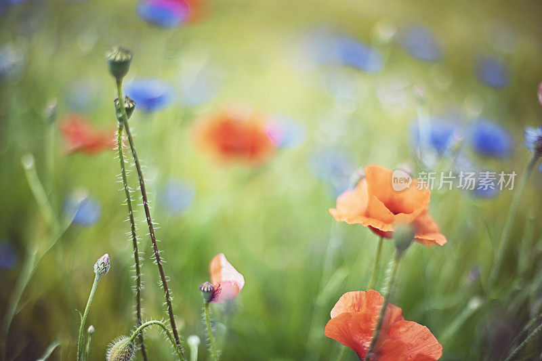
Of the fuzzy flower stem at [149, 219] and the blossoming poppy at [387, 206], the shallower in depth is the fuzzy flower stem.
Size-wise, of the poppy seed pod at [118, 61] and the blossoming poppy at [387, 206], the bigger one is the blossoming poppy.
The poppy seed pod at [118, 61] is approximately 1.1 centimetres in width.
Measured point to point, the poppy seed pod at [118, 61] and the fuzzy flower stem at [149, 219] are 7.3 centimetres apart.
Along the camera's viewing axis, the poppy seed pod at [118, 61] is 25.0 centimetres out.
